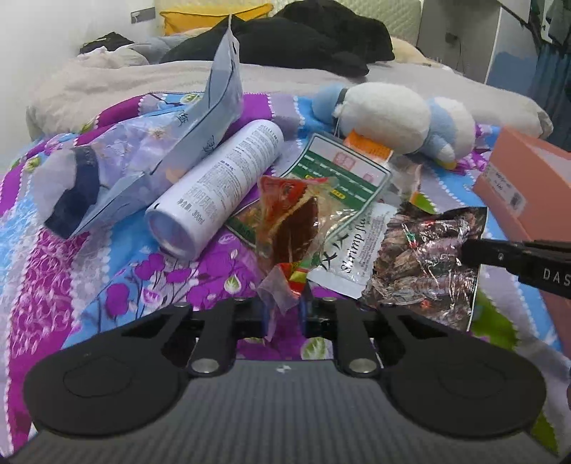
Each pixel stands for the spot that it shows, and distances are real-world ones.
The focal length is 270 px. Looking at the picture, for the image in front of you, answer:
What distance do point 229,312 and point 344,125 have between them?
31.6 centimetres

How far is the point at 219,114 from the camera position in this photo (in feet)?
0.743

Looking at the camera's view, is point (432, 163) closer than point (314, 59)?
Yes

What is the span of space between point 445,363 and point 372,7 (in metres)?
1.996

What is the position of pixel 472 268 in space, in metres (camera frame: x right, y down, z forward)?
(0.153, 0.036, 0.177)

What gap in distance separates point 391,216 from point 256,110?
0.771ft

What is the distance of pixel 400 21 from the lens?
1.350 metres

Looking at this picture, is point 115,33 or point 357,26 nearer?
point 357,26

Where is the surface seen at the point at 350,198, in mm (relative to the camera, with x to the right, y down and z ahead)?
(62, -24, 250)

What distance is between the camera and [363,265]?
0.216 meters

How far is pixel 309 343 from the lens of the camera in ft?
0.537

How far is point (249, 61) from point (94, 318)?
22.33 inches

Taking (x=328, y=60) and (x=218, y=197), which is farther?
(x=328, y=60)

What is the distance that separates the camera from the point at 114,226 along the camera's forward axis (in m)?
0.210

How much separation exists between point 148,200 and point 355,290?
0.189 m

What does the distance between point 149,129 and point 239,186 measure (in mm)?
147

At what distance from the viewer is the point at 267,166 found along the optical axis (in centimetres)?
29.6

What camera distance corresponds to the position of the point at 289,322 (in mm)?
171

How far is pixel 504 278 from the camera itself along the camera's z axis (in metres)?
0.211

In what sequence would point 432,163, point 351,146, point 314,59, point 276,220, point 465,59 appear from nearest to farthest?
1. point 276,220
2. point 351,146
3. point 432,163
4. point 314,59
5. point 465,59

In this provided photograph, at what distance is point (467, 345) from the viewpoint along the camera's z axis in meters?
0.058

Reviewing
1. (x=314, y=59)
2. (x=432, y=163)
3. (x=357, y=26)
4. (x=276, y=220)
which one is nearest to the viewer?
(x=276, y=220)

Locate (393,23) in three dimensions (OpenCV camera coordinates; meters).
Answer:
(0.753, -1.398, 1.359)
